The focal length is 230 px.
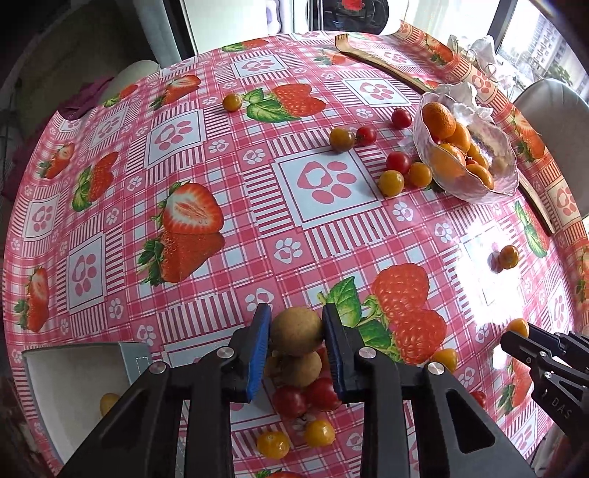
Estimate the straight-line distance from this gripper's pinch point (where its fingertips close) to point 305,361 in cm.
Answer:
3.1

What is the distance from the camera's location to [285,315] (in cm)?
11.1

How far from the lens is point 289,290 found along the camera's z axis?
150 millimetres

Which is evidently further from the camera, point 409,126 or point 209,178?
point 409,126

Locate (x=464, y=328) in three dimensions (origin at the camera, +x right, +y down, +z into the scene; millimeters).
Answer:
(133, 61, 137)

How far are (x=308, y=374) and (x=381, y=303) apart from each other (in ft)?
0.226

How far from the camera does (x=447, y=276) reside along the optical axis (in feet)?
0.495

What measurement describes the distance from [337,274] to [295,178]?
8.5cm

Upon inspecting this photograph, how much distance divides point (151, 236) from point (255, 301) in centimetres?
10.7

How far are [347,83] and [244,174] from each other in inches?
7.66

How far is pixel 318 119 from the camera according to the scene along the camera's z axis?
0.202m

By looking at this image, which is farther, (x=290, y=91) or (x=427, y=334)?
(x=290, y=91)

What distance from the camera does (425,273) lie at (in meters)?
0.153

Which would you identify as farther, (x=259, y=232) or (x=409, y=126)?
(x=409, y=126)

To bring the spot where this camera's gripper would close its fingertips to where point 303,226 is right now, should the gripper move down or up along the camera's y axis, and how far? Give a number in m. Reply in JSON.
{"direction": "up", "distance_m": 0.053}

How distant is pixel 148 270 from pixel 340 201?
16.2 cm

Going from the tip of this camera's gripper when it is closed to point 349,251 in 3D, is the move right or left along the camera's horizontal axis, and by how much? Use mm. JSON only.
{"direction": "right", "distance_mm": 37}

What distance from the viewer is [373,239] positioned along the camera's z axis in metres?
0.161

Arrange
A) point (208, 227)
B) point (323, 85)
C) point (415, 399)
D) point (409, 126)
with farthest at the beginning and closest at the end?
1. point (323, 85)
2. point (409, 126)
3. point (208, 227)
4. point (415, 399)

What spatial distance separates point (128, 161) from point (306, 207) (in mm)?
213

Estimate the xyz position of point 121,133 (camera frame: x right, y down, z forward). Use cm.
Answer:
(-24.2, -16.4, 21.2)

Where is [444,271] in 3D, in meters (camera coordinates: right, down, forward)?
(0.116, 0.016, 0.152)

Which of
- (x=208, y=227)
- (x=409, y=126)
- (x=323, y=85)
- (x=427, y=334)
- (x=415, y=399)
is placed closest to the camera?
(x=415, y=399)

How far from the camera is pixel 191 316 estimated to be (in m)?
0.142

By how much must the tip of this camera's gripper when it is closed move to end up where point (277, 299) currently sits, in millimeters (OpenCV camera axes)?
(-13, -3, 18)

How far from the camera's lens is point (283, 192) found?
0.570ft

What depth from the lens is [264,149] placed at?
0.620 feet
